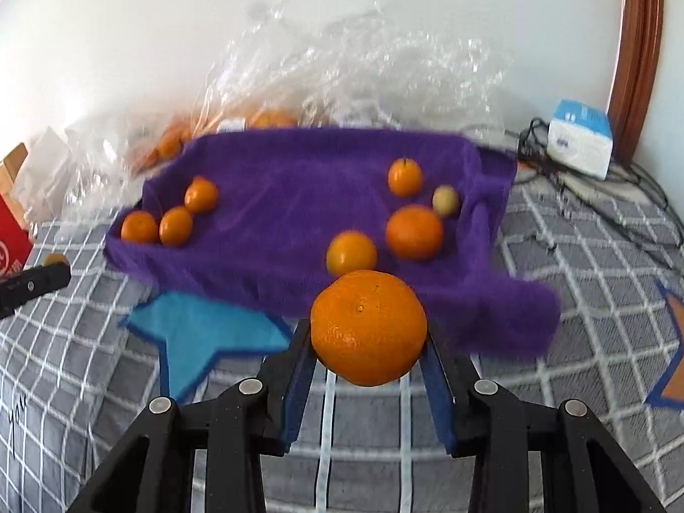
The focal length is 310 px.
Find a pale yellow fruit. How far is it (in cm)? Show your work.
Location: (447, 199)
Endpoints: (446, 185), (446, 217)
Apparent size = 217 - 185 = 32 px
Physical size ≈ 2.7 cm
Depth = focal length · physical size / apparent size = 310 · 2.7 / 32 = 26.2 cm
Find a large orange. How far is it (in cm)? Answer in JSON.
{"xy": [368, 319], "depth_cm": 9.8}
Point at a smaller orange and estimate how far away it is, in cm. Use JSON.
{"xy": [176, 223], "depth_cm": 23.6}
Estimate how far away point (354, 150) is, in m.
0.321
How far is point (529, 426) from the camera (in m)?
0.062
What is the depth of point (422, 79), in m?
0.352
